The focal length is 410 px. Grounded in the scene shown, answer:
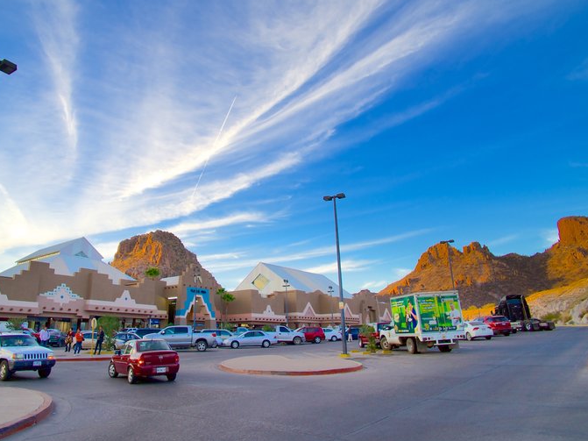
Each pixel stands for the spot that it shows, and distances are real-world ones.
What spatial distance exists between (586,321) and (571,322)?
2.46m

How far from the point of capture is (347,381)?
13236 mm

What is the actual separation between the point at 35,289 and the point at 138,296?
51.7 ft

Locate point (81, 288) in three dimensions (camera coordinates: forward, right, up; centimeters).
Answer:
(5527, -3032, -985)

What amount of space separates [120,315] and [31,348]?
4844 centimetres

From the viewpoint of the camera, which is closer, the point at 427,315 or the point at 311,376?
the point at 311,376

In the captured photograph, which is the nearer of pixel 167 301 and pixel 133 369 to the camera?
pixel 133 369

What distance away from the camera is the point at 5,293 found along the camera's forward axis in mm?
46505

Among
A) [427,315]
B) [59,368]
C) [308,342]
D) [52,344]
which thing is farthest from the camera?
[308,342]

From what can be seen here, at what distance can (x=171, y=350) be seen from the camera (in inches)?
573

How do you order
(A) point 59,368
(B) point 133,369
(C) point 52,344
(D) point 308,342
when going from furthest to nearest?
(D) point 308,342
(C) point 52,344
(A) point 59,368
(B) point 133,369

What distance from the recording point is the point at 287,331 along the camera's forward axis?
41395mm

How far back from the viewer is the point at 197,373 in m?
16.7

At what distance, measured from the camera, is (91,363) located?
71.6 feet

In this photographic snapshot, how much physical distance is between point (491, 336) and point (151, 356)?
31.9 m

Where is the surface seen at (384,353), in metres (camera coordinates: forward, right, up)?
(24.77, 5.10, -7.81)

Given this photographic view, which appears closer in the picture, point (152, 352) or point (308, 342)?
point (152, 352)

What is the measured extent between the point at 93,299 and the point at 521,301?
53.5m

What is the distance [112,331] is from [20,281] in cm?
2459

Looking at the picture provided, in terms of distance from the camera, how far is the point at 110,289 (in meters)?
57.9

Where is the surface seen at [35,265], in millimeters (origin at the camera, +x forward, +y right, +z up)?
(50315, -34101, -5977)

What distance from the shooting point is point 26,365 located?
13798 millimetres

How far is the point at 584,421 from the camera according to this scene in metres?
7.33
